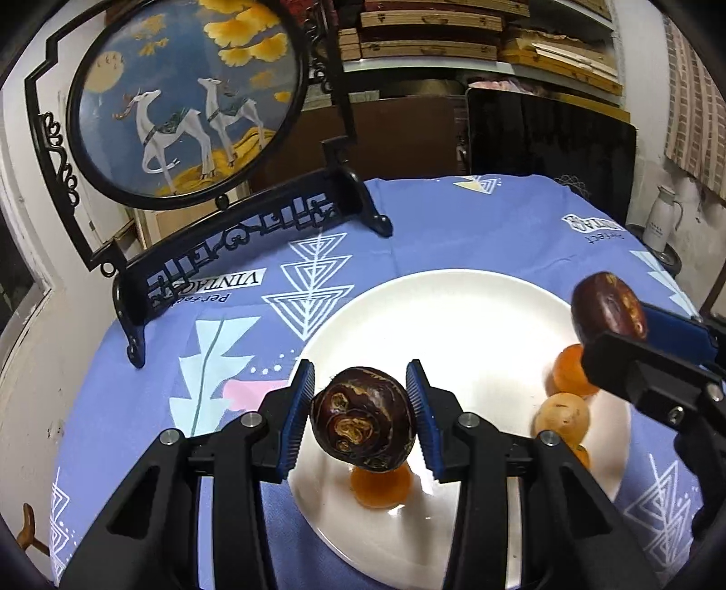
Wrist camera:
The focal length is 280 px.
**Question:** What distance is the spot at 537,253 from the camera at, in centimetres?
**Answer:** 29.8 centimetres

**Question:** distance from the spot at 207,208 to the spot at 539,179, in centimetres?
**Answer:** 117.3 centimetres

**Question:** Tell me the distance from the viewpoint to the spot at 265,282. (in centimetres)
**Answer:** 33.7 centimetres

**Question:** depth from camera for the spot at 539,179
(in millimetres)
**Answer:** 479 millimetres

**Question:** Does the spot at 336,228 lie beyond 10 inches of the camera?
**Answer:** yes

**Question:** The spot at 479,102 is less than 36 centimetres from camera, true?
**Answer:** no

